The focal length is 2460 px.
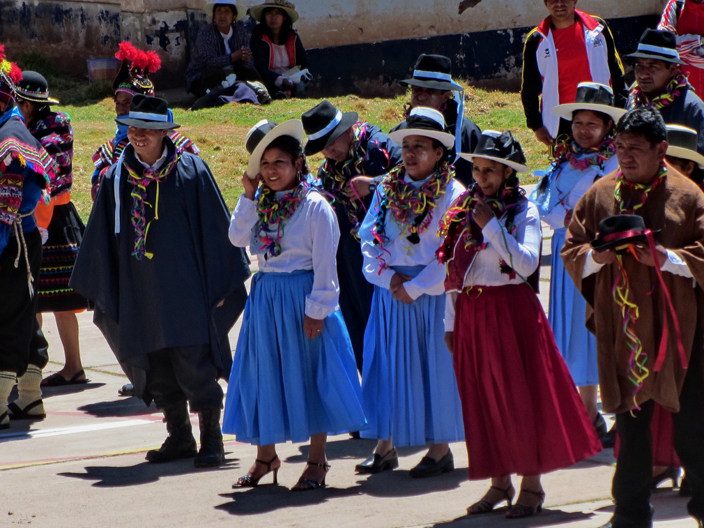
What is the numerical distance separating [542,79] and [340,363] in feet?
20.1

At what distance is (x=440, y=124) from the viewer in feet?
40.5

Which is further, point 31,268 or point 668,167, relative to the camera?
point 31,268

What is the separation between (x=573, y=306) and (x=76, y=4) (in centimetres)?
2691

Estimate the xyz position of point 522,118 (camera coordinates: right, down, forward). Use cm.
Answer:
(246, -209, 3541)

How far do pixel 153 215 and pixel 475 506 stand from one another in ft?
10.1

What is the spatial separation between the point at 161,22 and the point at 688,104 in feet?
85.8

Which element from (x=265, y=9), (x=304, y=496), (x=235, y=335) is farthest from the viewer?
(x=265, y=9)

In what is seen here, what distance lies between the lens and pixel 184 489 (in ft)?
40.6

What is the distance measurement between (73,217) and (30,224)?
204 cm

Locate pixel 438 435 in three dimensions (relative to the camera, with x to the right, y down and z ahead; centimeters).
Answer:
(44, 86, 1234)

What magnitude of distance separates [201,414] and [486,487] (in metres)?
2.03

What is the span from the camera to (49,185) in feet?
53.9

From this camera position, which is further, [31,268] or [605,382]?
[31,268]

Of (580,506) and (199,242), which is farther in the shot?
(199,242)

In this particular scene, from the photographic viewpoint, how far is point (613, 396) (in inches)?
388

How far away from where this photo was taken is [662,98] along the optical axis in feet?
43.9

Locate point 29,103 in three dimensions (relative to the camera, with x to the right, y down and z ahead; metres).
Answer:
(-2.16, -1.07, 16.45)

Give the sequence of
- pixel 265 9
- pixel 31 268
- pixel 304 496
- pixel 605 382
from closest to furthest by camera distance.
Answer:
1. pixel 605 382
2. pixel 304 496
3. pixel 31 268
4. pixel 265 9

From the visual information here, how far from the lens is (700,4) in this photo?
58.1 feet

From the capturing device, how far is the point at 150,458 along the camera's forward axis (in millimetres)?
13513

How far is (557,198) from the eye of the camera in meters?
13.1

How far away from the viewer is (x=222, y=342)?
44.6 feet
